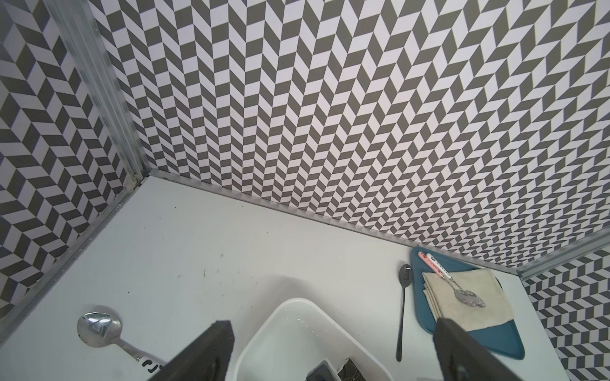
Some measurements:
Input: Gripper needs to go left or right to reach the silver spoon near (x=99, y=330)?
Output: Left.
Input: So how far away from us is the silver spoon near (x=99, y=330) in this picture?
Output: 12.6 in.
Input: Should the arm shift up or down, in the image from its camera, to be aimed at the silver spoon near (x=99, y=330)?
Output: Down.
